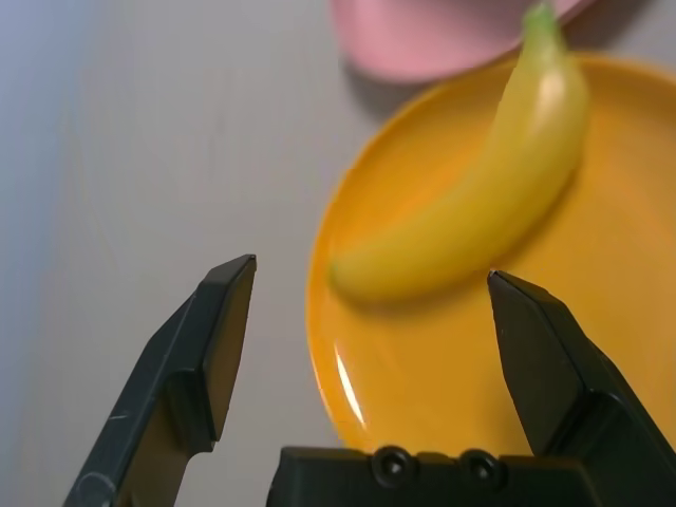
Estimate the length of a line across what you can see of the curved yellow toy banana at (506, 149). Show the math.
Actual size ≈ 12.3 cm
Edge pixels: (388, 301), (575, 63)
Size in the image = √((575 − 388)² + (301 − 63)²) = 303 px
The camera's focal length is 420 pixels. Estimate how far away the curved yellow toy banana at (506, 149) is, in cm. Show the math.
Depth = focal length × actual size ÷ size in the image = 420 × 12.3 ÷ 303 = 17.0 cm
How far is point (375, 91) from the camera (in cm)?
23.4
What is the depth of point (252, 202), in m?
0.315
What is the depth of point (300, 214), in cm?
27.3
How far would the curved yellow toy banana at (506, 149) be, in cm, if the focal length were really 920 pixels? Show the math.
Depth = focal length × actual size ÷ size in the image = 920 × 12.3 ÷ 303 = 37.3 cm
